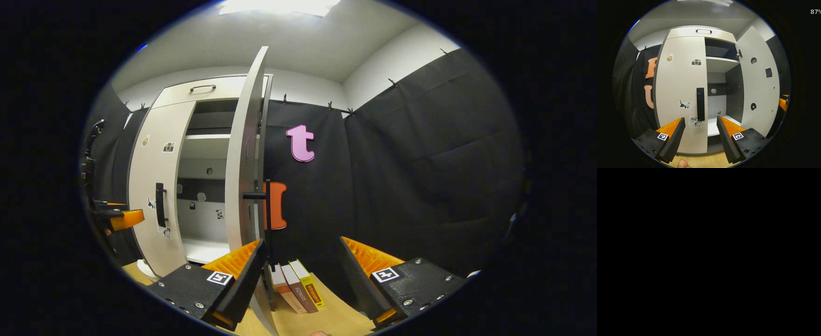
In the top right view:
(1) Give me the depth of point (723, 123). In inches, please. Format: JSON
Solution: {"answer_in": 4.4}
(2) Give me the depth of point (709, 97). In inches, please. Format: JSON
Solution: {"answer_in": 24.6}
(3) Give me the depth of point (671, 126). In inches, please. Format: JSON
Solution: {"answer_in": 3.6}
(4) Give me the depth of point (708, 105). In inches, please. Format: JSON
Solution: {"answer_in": 24.5}
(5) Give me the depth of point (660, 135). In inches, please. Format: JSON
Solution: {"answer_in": 2.1}
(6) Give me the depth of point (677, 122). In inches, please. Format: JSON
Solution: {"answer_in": 4.4}
